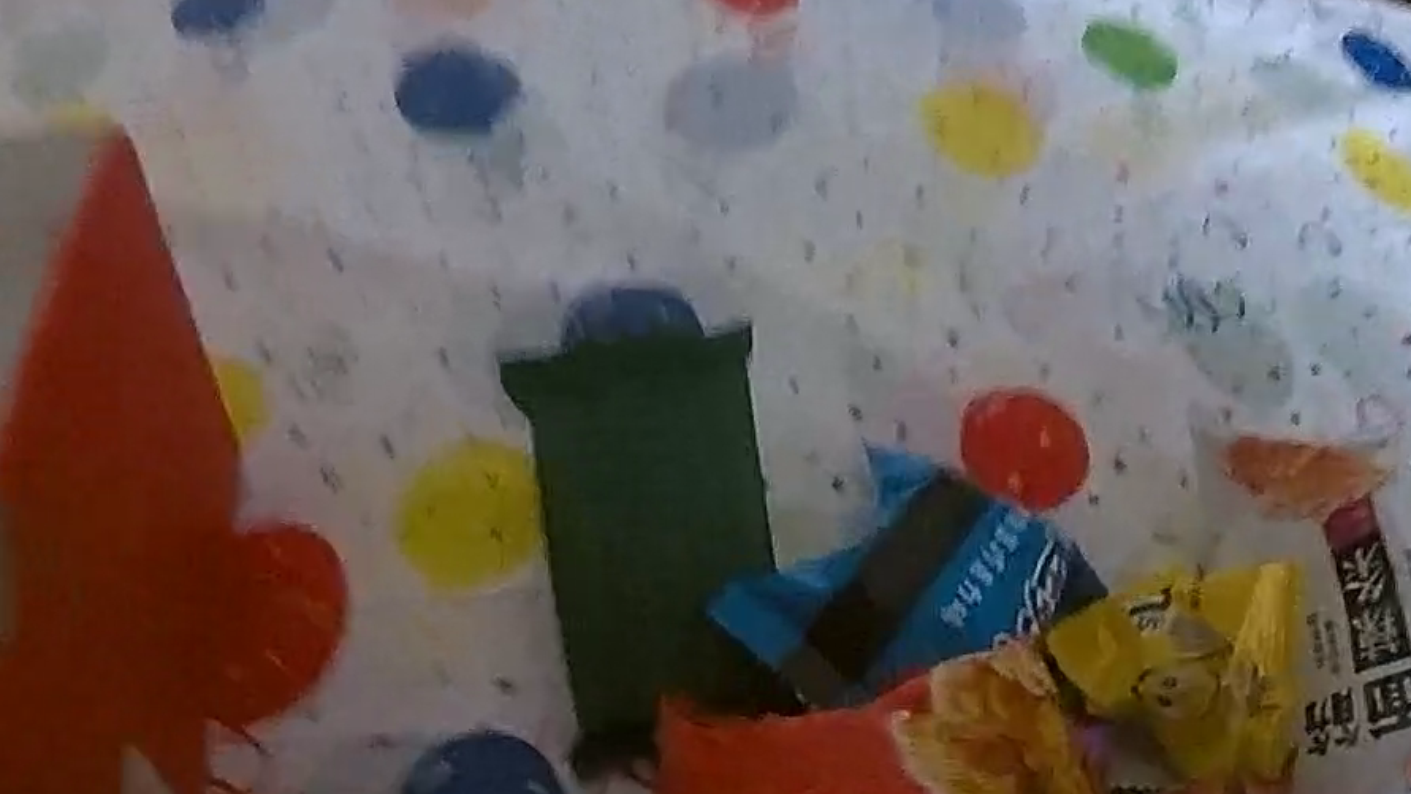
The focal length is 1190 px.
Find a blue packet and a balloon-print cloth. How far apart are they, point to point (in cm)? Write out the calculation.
Blue packet: pixel (957, 572), depth ≈ 23.7 cm
Balloon-print cloth: pixel (1212, 259), depth ≈ 36.2 cm
Difference in the image plane ≈ 14.4 cm
Depth difference = 36.2 - 23.7 = 12.5 cm
Straight-line distance = √(difference in the image plane² + depth difference²) = √(14.4² + 12.5²) = 19.1 cm
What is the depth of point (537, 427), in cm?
22.8
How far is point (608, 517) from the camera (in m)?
0.23
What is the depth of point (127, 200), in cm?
18.4
